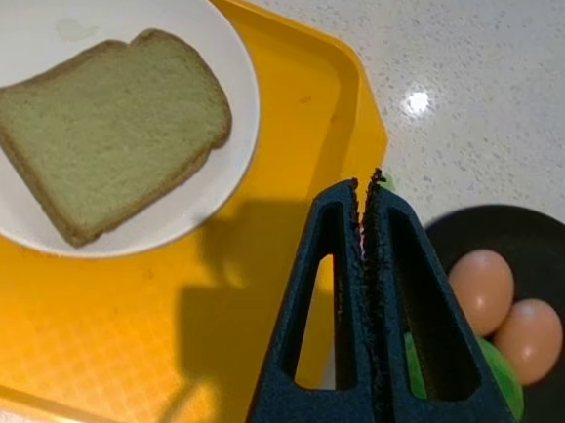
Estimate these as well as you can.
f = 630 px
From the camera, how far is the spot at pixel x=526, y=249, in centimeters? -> 44.0 centimeters
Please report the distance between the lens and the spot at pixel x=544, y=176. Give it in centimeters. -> 47.1 centimeters
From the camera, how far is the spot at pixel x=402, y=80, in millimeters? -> 464 millimeters
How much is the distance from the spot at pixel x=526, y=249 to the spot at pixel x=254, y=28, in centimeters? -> 24.8 centimeters
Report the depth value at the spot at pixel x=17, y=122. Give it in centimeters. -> 37.2 centimeters
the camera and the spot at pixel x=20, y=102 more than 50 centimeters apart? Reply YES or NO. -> NO
